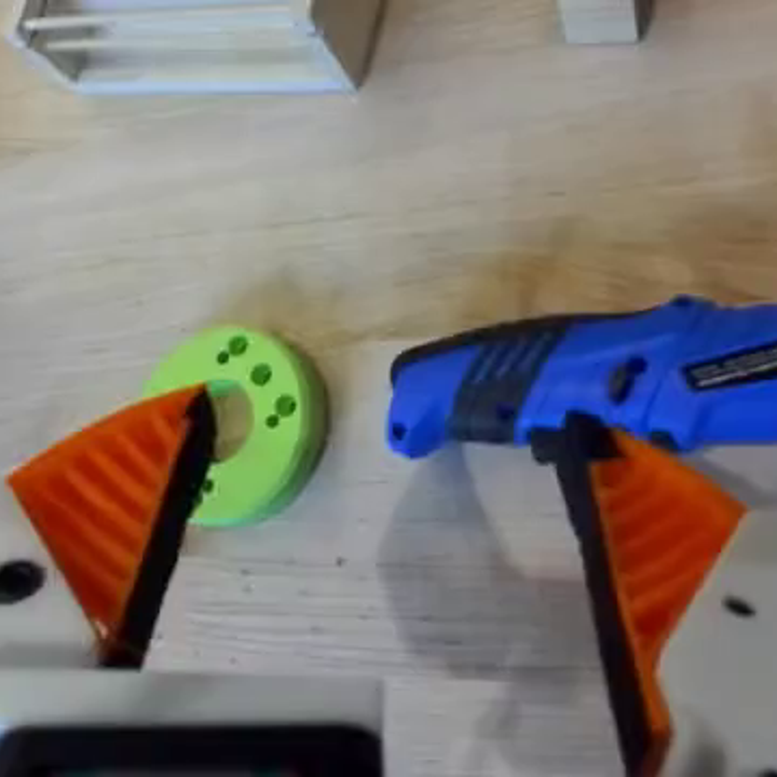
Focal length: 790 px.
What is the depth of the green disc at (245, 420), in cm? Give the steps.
True span ≈ 8.6 cm
Edge pixels: (212, 331), (278, 509)
Span in pixels = √((278 − 212)² + (509 − 331)²) = 190 px
Depth = focal length × true span ÷ span in pixels = 790 × 8.6 ÷ 190 = 35.8 cm
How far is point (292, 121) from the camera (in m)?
0.392
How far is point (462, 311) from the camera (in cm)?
33.3
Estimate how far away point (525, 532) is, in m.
0.302
